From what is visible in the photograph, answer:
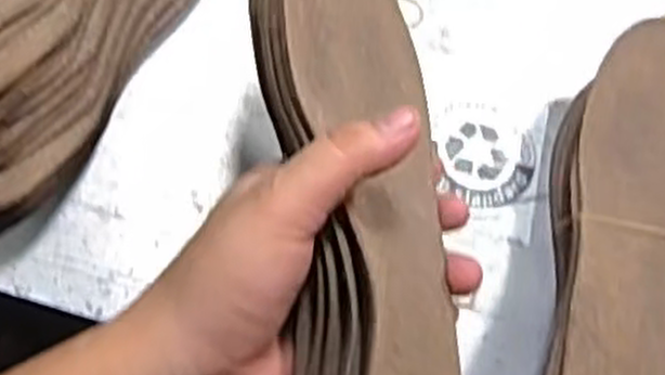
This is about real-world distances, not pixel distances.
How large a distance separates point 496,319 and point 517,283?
0.026 metres

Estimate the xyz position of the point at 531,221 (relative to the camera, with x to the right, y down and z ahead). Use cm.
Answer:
(11.6, 1.9, 53.9)

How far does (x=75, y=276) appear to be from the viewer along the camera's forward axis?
48.1cm

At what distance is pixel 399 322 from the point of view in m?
0.373

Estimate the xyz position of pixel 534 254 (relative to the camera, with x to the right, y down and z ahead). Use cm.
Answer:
(11.6, 3.8, 53.4)

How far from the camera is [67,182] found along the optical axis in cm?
49.8

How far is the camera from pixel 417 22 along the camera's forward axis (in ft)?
1.860

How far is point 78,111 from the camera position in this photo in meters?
0.465

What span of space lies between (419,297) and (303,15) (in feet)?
0.435

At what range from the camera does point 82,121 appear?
467 mm

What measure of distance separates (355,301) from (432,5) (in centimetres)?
27.9

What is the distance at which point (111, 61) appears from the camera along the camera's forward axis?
48.5 cm

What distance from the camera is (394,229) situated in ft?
1.264

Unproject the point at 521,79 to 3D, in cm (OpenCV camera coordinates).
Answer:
(11.7, -6.9, 56.6)

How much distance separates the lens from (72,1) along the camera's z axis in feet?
1.441
